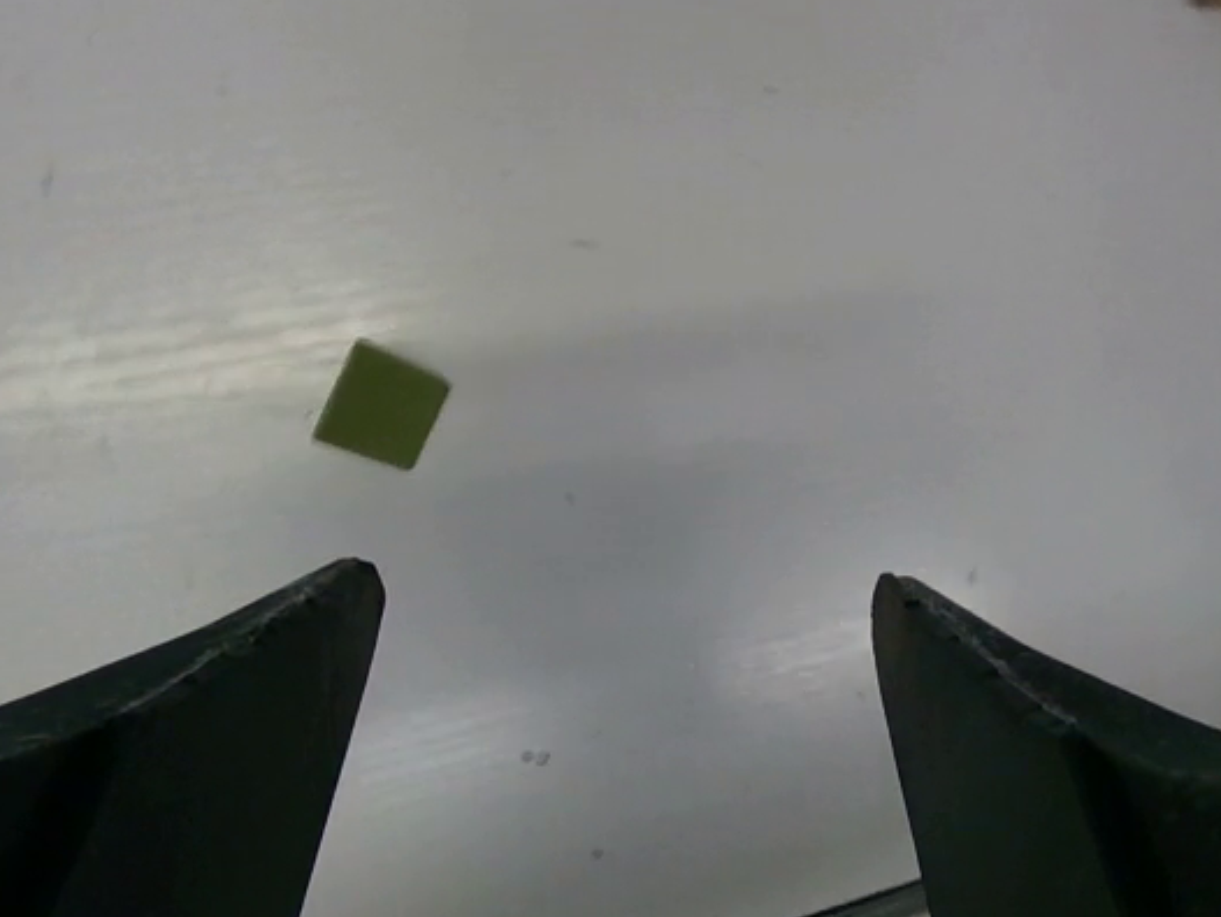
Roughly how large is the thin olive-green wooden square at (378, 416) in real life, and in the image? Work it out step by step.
True span ~ 3.0 cm
Edge pixels: (360, 456), (406, 357)
Span in the image = sqrt((406 - 360)**2 + (456 - 357)**2) = 109 px
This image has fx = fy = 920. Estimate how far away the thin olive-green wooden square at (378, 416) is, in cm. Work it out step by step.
Depth = focal length * true span / span in the image = 920 * 3.0 / 109 = 25.3 cm
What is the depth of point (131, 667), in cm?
9.8
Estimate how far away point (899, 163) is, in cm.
30.1
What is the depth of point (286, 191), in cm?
25.2
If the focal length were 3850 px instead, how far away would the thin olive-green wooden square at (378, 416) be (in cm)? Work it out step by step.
Depth = focal length * true span / span in the image = 3850 * 3.0 / 109 = 106.0 cm
